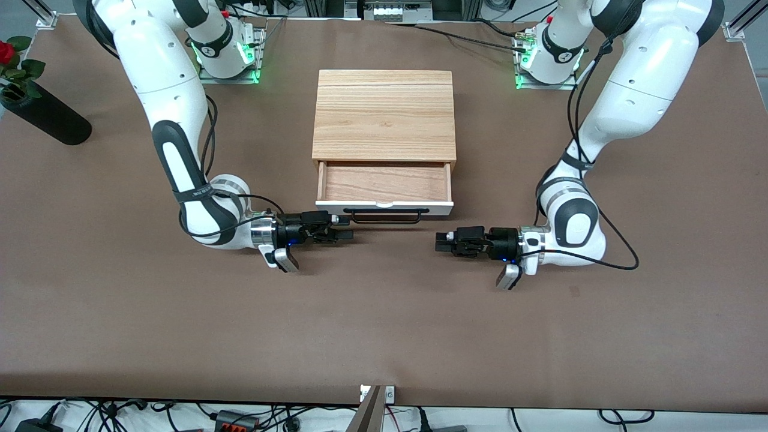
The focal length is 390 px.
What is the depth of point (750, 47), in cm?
132.6
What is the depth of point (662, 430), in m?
0.947
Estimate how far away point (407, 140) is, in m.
0.952
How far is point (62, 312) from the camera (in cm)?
103.1
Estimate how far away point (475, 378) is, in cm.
97.7
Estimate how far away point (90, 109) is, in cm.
123.6
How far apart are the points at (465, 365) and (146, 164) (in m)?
1.078
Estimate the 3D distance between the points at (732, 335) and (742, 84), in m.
0.817
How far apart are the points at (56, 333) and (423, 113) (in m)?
1.101
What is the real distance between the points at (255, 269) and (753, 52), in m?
1.755
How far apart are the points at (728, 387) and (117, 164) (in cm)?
176.5
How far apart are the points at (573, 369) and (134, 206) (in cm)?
127.6
